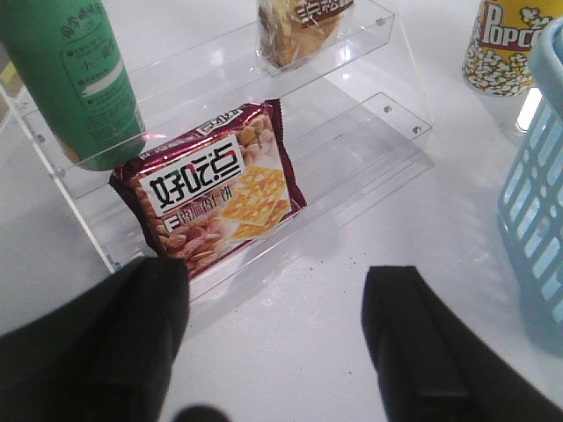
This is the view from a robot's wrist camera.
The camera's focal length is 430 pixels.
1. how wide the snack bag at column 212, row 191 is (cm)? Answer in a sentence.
The snack bag at column 212, row 191 is roughly 13.4 centimeters across.
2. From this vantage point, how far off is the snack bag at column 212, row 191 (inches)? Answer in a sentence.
The snack bag at column 212, row 191 appears at a camera distance of 13.5 inches.
